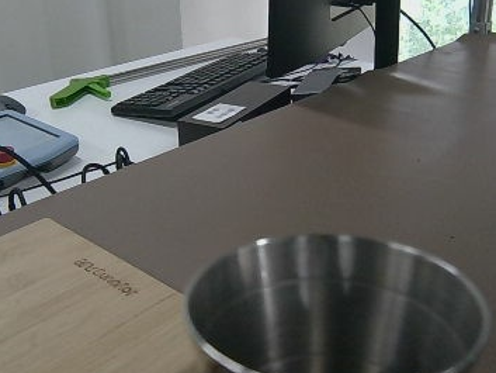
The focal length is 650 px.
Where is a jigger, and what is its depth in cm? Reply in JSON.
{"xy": [340, 344], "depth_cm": 17.2}
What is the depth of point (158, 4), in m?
2.400
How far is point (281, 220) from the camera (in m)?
0.605
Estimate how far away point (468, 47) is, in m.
1.222
